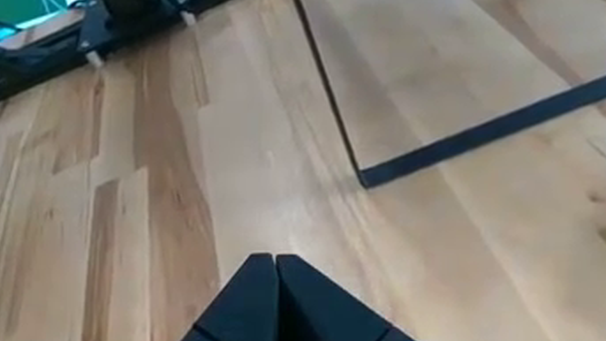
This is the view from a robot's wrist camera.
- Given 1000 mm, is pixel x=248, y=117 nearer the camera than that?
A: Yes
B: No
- A
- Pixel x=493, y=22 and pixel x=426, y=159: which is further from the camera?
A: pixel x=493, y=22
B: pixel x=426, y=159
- A
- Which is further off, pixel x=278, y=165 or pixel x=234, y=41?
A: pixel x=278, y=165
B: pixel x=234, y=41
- B
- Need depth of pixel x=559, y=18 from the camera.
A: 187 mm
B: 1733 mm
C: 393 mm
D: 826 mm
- C
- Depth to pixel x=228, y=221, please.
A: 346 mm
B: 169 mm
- A
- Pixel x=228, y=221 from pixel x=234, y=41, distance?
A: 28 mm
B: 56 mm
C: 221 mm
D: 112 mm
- C
